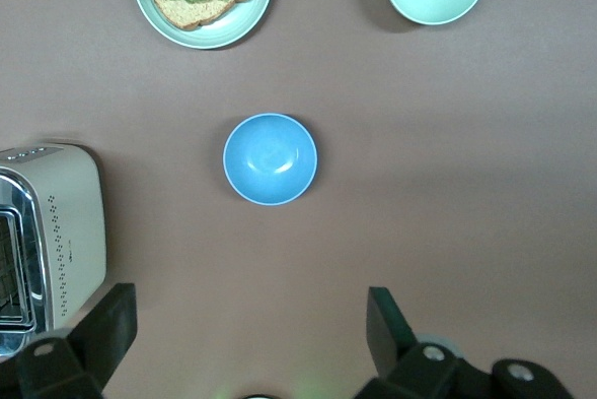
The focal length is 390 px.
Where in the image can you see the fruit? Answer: I don't see any fruit in this image.
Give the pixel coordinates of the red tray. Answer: I can't answer that: there isn't a red tray in the photo.
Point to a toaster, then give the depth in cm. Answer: (63, 236), 51.7cm
